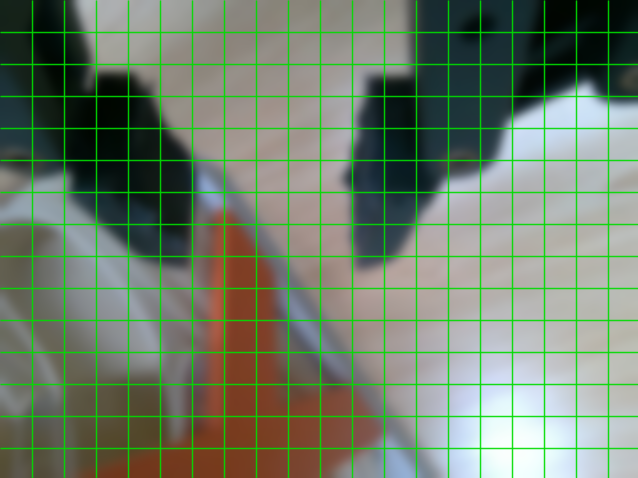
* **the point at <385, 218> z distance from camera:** 8.5 centimeters
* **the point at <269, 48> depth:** 16.3 centimeters
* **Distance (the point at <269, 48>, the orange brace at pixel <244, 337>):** 11.1 centimeters
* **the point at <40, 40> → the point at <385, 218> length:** 6.4 centimeters
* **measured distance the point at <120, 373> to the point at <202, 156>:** 11.2 centimeters
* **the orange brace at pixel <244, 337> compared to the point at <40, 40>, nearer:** the point at <40, 40>
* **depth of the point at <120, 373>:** 20.8 centimeters
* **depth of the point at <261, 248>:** 19.9 centimeters
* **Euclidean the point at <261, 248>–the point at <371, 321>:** 6.5 centimeters
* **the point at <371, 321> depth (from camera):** 21.1 centimeters
